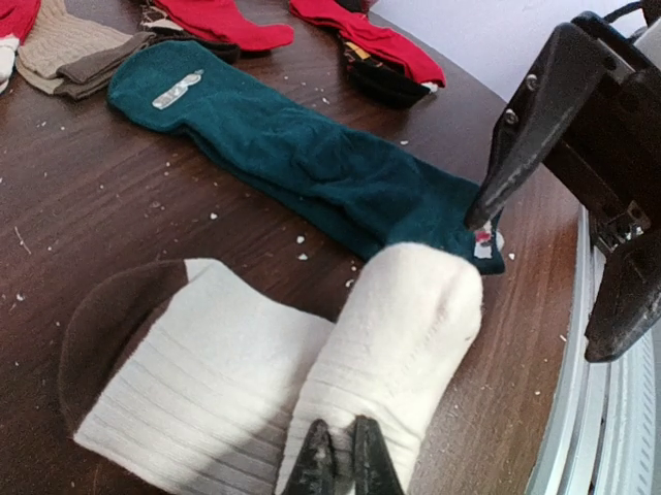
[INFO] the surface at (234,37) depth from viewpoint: 22.1cm
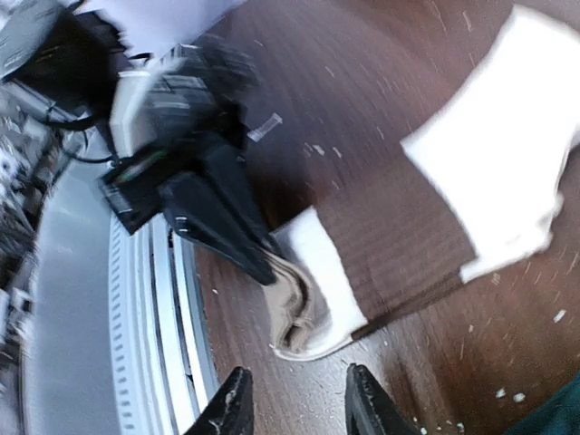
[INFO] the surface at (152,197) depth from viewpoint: 15.3cm
